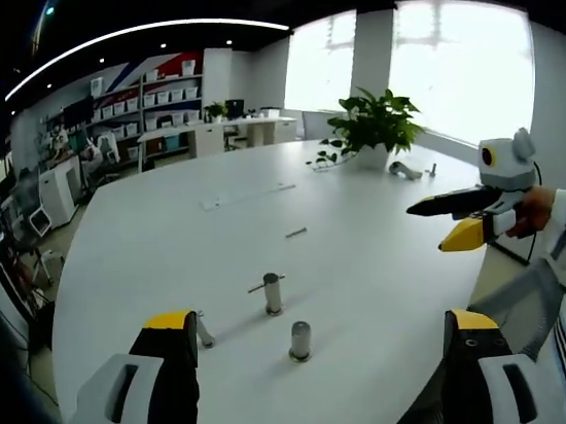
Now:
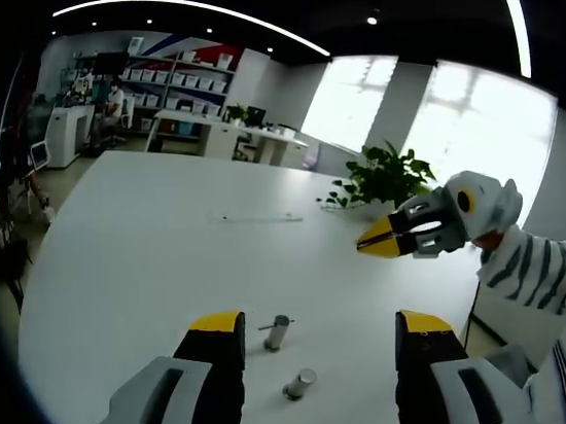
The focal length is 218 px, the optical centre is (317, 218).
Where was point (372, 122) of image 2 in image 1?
[350, 79]
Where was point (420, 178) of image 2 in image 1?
[405, 115]
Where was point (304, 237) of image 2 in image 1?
[298, 200]
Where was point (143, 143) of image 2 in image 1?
[135, 170]
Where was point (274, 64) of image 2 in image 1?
[238, 54]
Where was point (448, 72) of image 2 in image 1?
[409, 11]
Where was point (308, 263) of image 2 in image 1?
[304, 223]
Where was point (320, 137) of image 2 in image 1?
[306, 108]
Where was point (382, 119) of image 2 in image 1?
[359, 73]
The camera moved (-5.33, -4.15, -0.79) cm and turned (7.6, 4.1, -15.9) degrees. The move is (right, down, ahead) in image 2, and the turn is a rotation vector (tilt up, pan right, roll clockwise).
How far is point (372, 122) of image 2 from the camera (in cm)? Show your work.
Match in image 1: (350, 79)
Lens distortion: too large to triangulate
Depth by eye ≈ 288.4 cm
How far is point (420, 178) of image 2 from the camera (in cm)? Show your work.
Match in image 1: (405, 115)
Lens distortion: too large to triangulate
Depth by eye ≈ 85.6 cm
